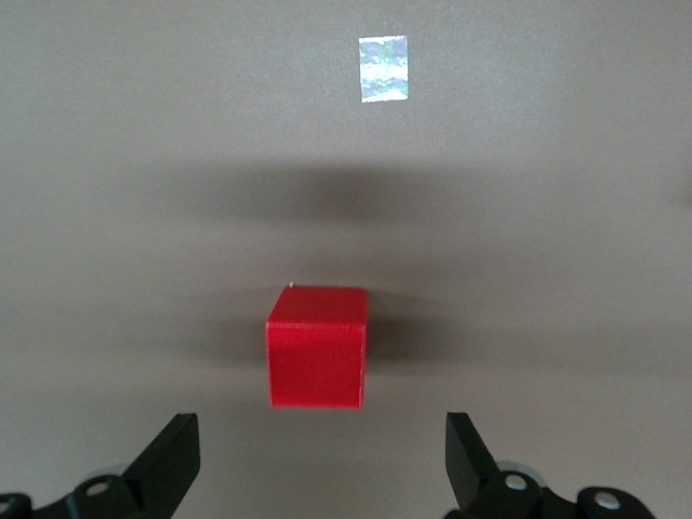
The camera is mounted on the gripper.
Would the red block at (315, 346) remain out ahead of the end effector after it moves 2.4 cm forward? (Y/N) Y.
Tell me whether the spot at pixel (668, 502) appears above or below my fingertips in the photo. Below.
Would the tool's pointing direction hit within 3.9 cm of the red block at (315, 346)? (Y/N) Y.
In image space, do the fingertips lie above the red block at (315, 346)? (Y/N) N.
